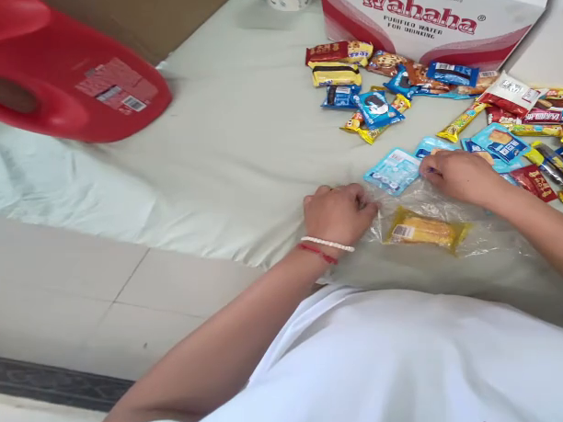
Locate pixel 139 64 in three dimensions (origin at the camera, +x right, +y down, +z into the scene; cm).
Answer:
(-18.7, -26.7, 45.8)

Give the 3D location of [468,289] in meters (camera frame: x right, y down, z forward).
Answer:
(0.249, 0.152, 0.375)

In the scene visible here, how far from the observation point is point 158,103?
51.6 centimetres

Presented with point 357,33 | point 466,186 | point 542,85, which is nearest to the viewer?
point 466,186

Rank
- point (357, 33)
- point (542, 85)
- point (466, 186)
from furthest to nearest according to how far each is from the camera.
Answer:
point (357, 33), point (542, 85), point (466, 186)

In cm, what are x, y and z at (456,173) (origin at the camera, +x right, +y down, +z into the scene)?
(20.0, -5.3, 30.1)

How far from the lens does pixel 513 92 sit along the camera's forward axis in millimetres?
349

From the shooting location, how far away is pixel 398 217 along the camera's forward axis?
396 mm

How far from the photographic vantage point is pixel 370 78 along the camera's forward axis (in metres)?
0.464

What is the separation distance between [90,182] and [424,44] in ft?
1.933

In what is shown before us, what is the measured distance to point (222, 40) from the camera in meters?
0.557

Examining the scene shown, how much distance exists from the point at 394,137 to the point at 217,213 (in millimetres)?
302

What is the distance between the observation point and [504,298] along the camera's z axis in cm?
35.9

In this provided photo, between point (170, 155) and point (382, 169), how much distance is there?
1.053 feet

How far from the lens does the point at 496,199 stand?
0.271 m

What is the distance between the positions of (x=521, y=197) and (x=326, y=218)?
0.757 feet

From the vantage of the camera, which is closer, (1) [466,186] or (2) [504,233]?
(1) [466,186]

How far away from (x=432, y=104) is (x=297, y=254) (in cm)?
39.0

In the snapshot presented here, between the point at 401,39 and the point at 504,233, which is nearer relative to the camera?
the point at 504,233

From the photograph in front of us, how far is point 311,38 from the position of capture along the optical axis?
1.735ft

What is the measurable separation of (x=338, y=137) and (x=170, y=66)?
13.32 inches

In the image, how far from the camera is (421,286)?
0.394 m

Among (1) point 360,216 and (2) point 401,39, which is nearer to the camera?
(1) point 360,216
